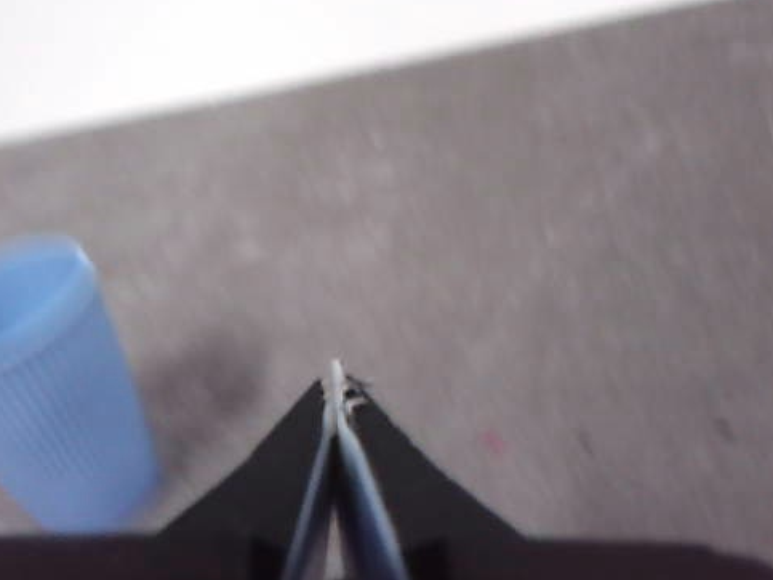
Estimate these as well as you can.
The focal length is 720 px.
| end effector lateral offset to the cup at (29,391) | left by 4.3 in |
| the cup at (29,391) ahead of fingertips along the approach axis | 4.4 in |
